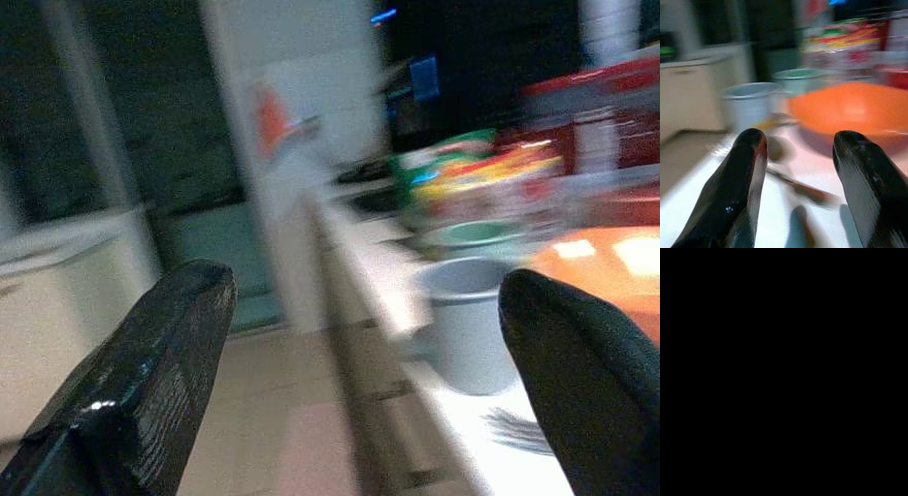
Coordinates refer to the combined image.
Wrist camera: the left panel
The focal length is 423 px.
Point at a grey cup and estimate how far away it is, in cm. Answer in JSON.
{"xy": [469, 321], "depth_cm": 29.5}
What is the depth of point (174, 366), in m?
0.067
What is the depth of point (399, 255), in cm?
64.3
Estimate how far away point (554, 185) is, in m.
0.513
